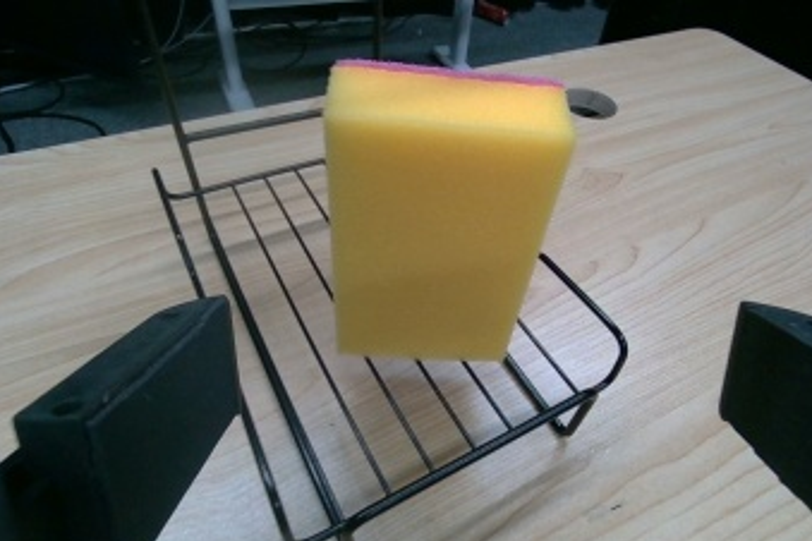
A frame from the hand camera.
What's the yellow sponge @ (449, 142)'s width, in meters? 0.065 meters
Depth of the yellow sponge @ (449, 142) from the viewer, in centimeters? 14.1 centimeters
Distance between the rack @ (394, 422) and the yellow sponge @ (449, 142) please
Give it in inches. 5.5 inches
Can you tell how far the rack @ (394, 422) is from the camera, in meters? 0.237 meters
